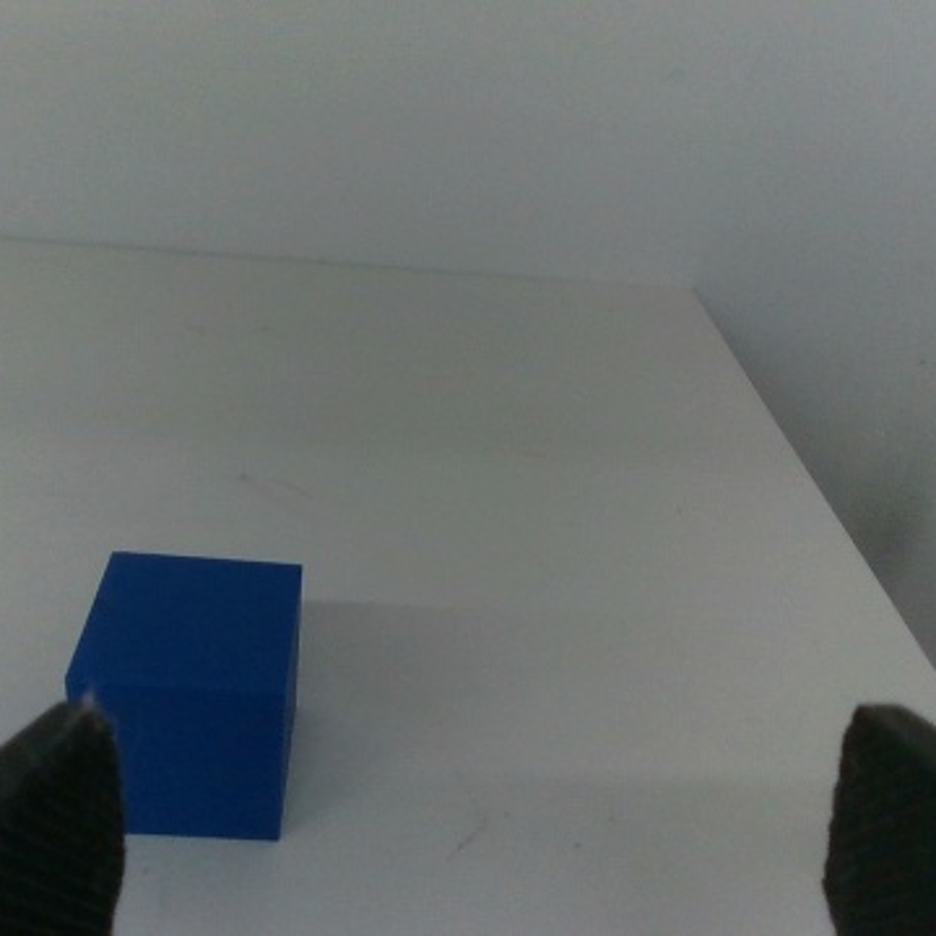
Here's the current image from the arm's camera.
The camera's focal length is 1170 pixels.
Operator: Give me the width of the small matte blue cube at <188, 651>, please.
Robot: The small matte blue cube at <188, 651>: about 5.1 cm.
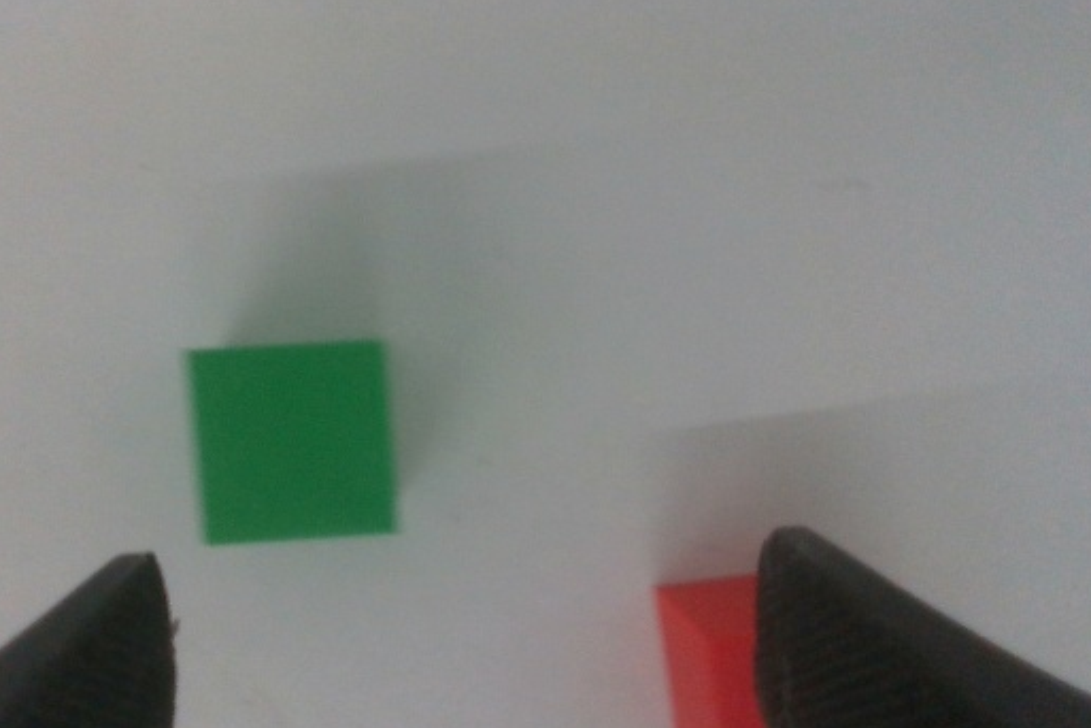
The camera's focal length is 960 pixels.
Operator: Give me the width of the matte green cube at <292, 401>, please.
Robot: The matte green cube at <292, 401>: about 4.6 cm.
